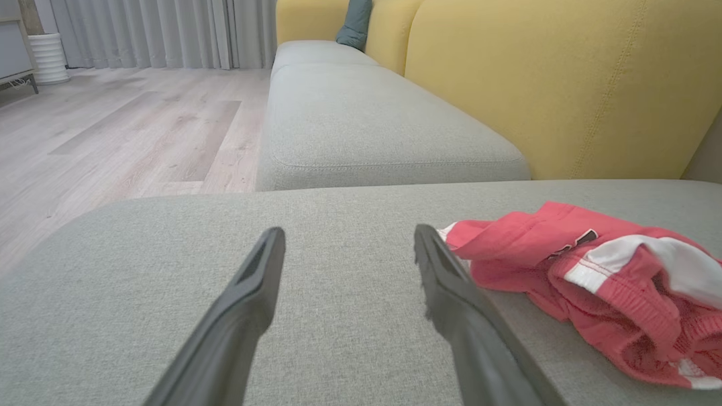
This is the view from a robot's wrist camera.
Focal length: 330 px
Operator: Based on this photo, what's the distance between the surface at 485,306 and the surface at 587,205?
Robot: 433 mm
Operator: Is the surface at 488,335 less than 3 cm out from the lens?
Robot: No
